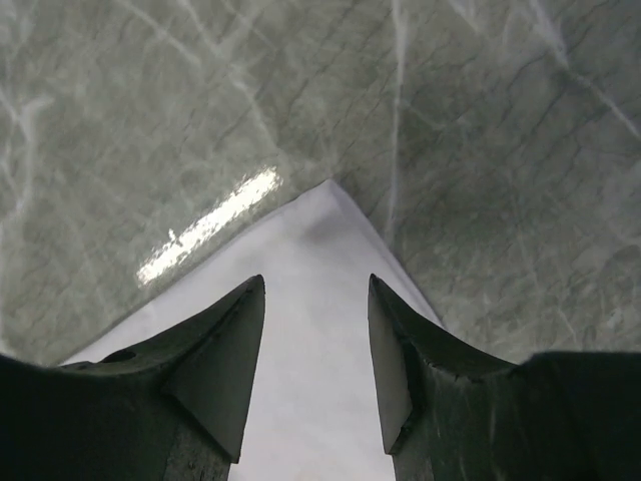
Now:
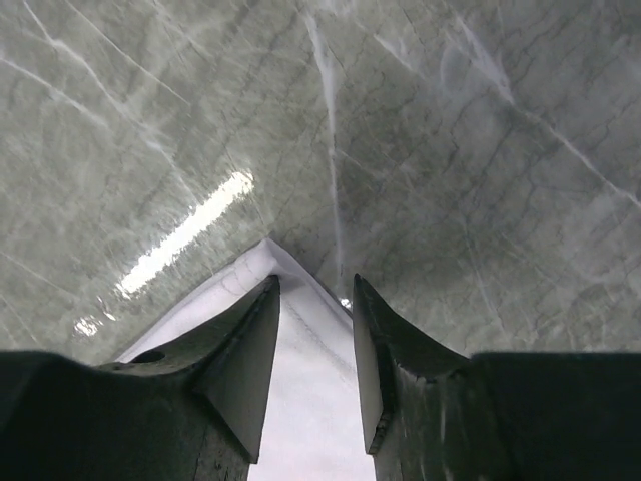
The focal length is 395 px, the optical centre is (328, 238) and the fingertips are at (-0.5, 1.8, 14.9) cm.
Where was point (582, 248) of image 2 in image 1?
[620, 209]
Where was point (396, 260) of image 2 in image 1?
[444, 207]
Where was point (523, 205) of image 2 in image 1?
[567, 164]
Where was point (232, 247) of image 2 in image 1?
[296, 184]
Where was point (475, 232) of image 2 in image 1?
[520, 187]
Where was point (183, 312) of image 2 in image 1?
[242, 241]
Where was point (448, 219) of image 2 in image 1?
[496, 172]
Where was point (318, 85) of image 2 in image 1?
[393, 39]
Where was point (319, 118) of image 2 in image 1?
[390, 70]
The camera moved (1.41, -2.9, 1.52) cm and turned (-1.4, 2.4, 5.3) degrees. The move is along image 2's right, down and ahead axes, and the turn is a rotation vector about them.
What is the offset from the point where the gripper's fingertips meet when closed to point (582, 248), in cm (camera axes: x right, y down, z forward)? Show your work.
Match in image 1: (620, 209)
Lens distortion: small
Corrected for the turn = (620, 209) rotated by (1.4, -2.4, -5.3) degrees = (592, 175)
Parallax in y = 175 - 248 = -73 px
Pixels from centre = 175 - 238 = -63 px
Depth = (focal length * move down - pixels from centre * move ahead) / parallax = (395 * (-2.9) - (-63) * 1.52) / (-73) = (-1145.5 - (-95.76)) / (-73) = -1049.74 / (-73) = 14.4 cm
Right of the camera: about 9.4 cm
Down from the camera: about 0.3 cm
From the fingertips = (right, down, depth) - fingertips = (9.4, 0.3, 14.4) - (-0.5, 1.8, 14.9) = (9.9, -1.5, -0.5) cm
Between the fingers? no
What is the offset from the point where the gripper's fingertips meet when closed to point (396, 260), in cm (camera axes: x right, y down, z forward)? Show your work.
Match in image 1: (444, 207)
Lens distortion: small
Corrected for the turn = (444, 207) rotated by (1.4, -2.4, -5.3) degrees = (423, 188)
Parallax in y = 188 - 260 = -72 px
Pixels from centre = 188 - 238 = -50 px
Depth = (focal length * move down - pixels from centre * move ahead) / parallax = (395 * (-2.9) - (-50) * 1.52) / (-72) = (-1145.5 - (-76)) / (-72) = -1069.5 / (-72) = 14.9 cm
Right of the camera = (x - centre x) * depth / focal length = (396 - 328) * 14.9 / 395 = 2.6 cm
Down from the camera = (y - centre y) * depth / focal length = (260 - 238) * 14.9 / 395 = 0.8 cm
From the fingertips = (right, down, depth) - fingertips = (2.6, 0.8, 14.9) - (-0.5, 1.8, 14.9) = (3.1, -1.0, 0.0) cm
Between the fingers? maybe
